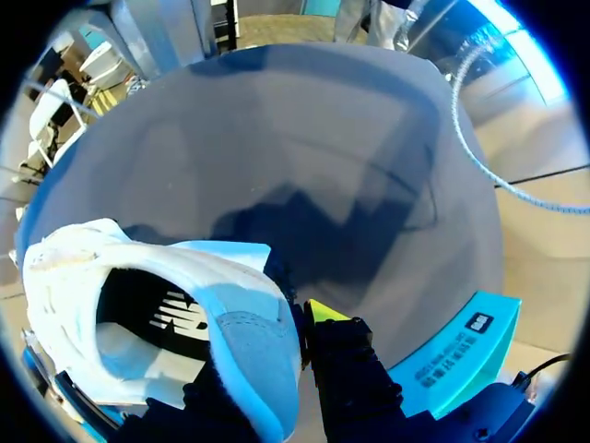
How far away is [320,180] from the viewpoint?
9.66 inches

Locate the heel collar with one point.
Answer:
(250, 309)

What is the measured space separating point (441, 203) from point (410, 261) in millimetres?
131

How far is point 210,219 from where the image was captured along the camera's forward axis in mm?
222

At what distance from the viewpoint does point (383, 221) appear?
257 millimetres

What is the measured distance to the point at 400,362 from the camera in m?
0.253

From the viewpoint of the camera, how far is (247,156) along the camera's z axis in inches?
9.16

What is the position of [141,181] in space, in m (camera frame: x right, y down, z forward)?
(-0.214, -0.063, 0.208)

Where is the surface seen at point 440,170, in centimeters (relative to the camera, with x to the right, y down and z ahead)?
(28.1, -10.6, 28.5)

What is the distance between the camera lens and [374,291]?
249 millimetres

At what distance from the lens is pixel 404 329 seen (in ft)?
0.839

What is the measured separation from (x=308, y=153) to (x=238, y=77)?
176mm

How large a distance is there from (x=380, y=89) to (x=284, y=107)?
0.198 metres

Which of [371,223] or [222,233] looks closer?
[222,233]

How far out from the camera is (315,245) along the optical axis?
240 millimetres

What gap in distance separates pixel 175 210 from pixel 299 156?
0.573ft

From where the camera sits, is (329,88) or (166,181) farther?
(329,88)

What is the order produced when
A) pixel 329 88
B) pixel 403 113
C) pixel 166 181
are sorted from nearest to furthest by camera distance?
pixel 166 181
pixel 329 88
pixel 403 113
